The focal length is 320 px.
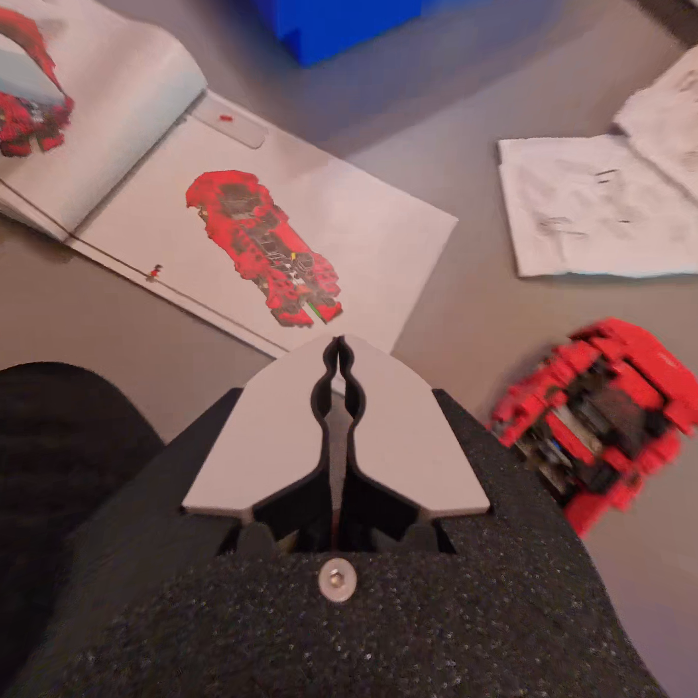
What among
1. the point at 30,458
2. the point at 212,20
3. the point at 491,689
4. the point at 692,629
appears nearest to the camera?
the point at 491,689

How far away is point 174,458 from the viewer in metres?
0.07

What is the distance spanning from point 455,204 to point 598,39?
0.18 metres

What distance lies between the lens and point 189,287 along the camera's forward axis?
178mm

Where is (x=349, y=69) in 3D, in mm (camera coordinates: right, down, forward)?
(0, -183, 218)

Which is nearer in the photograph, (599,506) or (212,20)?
(599,506)

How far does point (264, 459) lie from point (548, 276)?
201 millimetres

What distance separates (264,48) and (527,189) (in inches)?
7.61

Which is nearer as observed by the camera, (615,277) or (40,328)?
(40,328)

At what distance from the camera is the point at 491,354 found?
185 millimetres

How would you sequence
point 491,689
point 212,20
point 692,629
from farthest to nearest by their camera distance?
point 212,20
point 692,629
point 491,689

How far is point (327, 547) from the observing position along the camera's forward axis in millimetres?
157

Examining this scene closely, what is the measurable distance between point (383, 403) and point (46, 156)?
0.703ft

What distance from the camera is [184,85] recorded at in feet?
0.63

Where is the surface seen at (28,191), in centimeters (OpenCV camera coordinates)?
(-16.0, -7.8, 16.0)

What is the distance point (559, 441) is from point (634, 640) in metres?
0.11

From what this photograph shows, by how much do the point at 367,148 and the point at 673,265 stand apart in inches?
7.88

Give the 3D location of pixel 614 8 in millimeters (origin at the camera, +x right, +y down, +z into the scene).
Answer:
(196, -250, 248)

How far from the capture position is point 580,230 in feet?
0.66

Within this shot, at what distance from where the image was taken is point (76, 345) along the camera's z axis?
0.547ft

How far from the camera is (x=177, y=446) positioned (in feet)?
0.25

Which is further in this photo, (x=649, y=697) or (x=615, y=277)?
(x=615, y=277)

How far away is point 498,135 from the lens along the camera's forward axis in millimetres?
217
